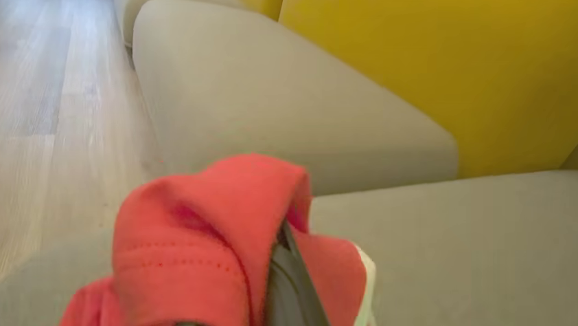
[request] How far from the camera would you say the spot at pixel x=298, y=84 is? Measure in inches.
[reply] 28.1 inches
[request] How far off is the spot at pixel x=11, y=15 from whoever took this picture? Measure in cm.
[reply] 167.7 centimetres
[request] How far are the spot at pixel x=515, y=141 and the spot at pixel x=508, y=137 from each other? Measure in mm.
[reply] 17 millimetres
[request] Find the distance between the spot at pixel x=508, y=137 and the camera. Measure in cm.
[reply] 71.3 centimetres
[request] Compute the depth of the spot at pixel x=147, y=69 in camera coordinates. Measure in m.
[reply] 0.971 metres
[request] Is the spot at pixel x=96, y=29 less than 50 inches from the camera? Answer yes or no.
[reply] No
